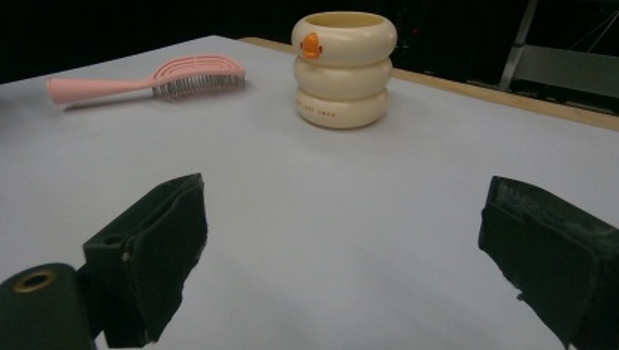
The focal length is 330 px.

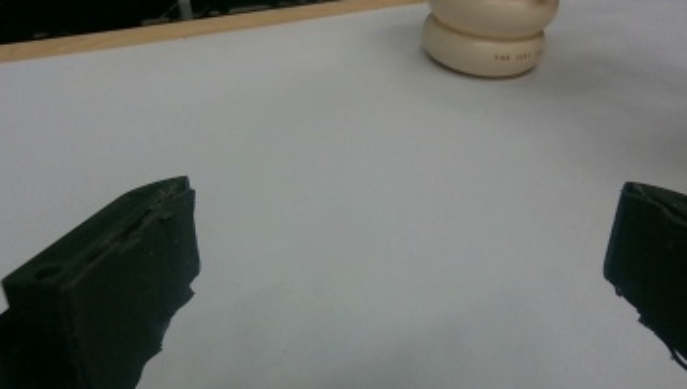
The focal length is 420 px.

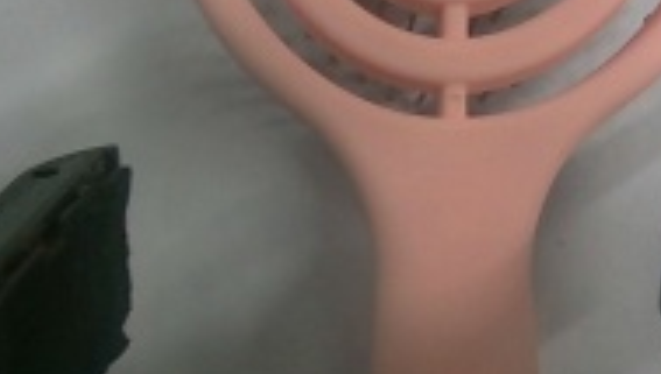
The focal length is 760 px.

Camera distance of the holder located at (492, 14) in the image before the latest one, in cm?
29.4 centimetres.
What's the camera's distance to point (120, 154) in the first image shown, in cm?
30.6 centimetres.
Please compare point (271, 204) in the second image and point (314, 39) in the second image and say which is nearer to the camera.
Point (271, 204) in the second image.
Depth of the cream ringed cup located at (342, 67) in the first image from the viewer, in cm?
29.7 centimetres.
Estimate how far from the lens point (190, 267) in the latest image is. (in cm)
12.1 centimetres.
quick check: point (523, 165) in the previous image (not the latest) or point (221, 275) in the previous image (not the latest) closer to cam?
Point (221, 275) in the previous image (not the latest).
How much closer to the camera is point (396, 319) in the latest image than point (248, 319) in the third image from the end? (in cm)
7.5 centimetres.
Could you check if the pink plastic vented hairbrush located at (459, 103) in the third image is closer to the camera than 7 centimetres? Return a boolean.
False
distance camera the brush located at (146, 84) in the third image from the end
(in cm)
39.1 centimetres.
